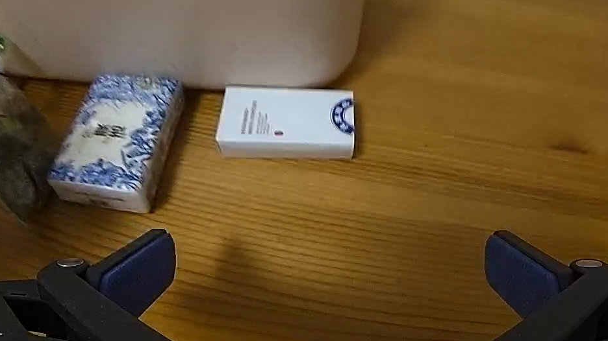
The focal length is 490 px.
Would turning the camera left swing it away from or toward the blue-and-white patterned tissue pack?
Toward
Which half of the frame is the worse place to drop a tool that must not touch the blue-and-white patterned tissue pack, right or left?
Left
